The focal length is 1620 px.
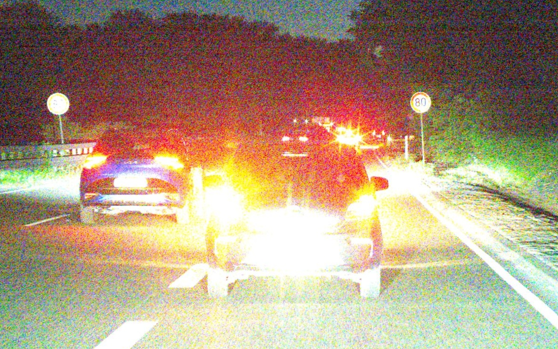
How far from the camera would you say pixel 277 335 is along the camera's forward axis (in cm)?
1264

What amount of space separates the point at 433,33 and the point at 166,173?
4947cm

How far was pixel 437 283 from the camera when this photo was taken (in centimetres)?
1700

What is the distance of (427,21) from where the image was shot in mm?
71110

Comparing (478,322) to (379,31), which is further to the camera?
(379,31)

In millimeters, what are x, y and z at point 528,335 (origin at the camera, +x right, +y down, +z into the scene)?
(1944, 1249, 12583)

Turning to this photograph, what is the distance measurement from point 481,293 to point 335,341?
4.09 metres

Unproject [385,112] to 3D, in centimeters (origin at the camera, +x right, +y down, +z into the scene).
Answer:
(385, -222, 5837)

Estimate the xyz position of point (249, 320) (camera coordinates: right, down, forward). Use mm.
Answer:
(-246, 1222, 13721)

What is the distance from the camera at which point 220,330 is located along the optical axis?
12943 mm

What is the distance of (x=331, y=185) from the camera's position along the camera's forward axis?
46.3 feet

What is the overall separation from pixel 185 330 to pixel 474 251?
942 centimetres

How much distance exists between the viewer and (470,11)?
236 ft

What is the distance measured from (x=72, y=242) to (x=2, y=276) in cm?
589

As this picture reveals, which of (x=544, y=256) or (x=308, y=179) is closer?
(x=308, y=179)

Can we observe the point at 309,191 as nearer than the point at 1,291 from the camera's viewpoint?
Yes

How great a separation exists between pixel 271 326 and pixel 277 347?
1466mm

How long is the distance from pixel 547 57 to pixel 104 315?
2267 inches

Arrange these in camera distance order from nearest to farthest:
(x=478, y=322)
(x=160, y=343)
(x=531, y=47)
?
1. (x=160, y=343)
2. (x=478, y=322)
3. (x=531, y=47)

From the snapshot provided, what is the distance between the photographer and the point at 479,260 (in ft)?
65.9

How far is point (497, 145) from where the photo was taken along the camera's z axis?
197 ft

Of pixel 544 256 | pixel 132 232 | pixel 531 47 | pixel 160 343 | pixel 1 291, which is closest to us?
pixel 160 343

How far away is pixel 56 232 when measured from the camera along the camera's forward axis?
84.6 ft
